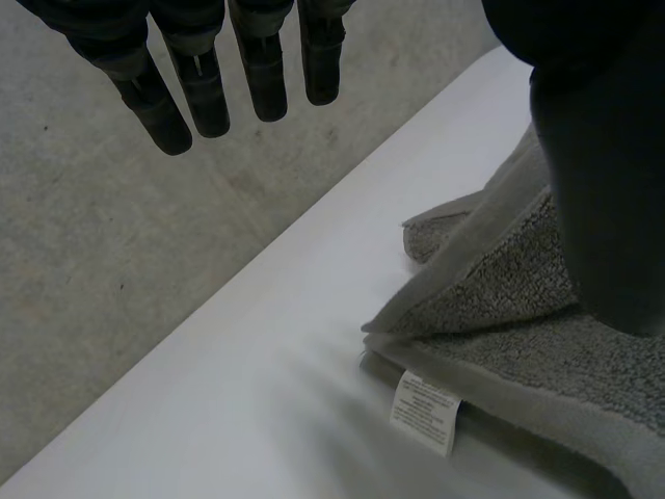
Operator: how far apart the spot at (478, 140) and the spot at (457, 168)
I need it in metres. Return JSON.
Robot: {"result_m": 0.066}
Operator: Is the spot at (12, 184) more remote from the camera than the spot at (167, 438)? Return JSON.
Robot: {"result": true}
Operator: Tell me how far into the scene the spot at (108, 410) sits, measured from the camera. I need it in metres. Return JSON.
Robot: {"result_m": 0.534}
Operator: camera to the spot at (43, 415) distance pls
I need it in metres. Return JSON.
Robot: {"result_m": 0.550}
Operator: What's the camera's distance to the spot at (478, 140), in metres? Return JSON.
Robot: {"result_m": 0.577}
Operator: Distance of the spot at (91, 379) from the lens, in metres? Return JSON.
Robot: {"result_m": 0.575}
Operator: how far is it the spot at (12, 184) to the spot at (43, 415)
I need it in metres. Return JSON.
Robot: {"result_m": 0.310}
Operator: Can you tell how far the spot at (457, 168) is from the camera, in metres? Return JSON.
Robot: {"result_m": 0.549}
